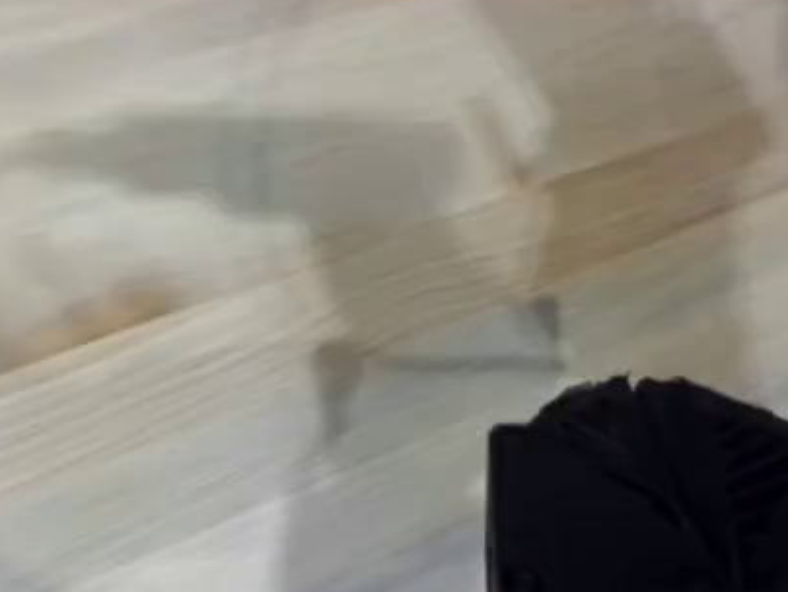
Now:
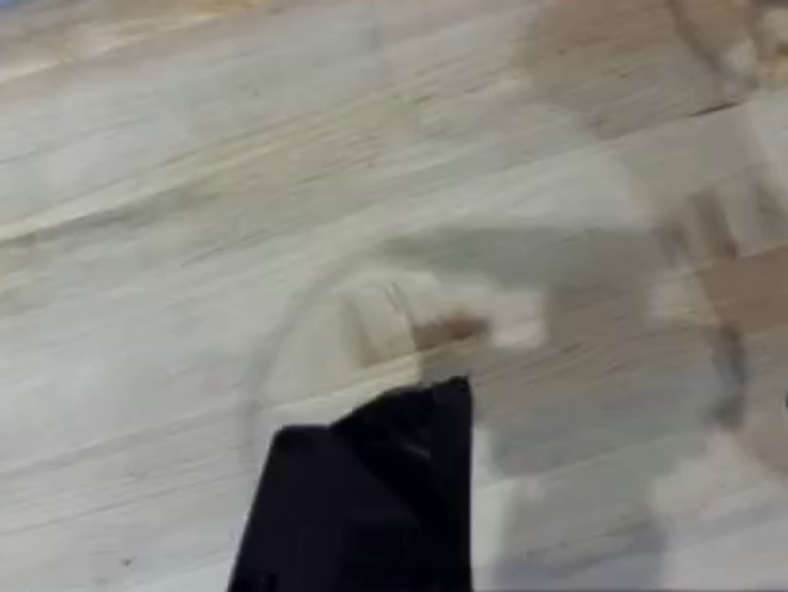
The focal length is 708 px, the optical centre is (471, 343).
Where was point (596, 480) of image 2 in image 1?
[371, 490]
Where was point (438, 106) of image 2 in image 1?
out of view
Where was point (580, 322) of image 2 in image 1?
[332, 281]
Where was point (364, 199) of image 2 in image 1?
out of view
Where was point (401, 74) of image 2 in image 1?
out of view
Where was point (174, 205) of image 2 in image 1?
out of view
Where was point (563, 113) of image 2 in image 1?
out of view
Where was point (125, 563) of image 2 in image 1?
out of view
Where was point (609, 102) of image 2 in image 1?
out of view
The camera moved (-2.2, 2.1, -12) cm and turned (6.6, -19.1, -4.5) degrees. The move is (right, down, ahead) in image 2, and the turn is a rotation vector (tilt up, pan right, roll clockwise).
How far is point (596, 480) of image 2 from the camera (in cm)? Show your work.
In image 1: (371, 490)
Lens distortion: small
With the camera's turn undone = (371, 490) rotated by (-6.6, 19.1, 4.5) degrees = (595, 580)
Shift in y = 580 − 480 = 100 px
Pixels from centre = 580 − 343 = 237 px
Depth = (focal length × move down − pixels from centre × move ahead) ÷ shift = (708 × 2.1 − 237 × (-12)) ÷ 100 = (1486.8 − (-2844)) ÷ 100 = 4330.8 ÷ 100 = 43.3 cm
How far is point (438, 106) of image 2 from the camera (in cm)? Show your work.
In image 1: out of view, so can't triangulate
Estimated depth ≈ 42.8 cm
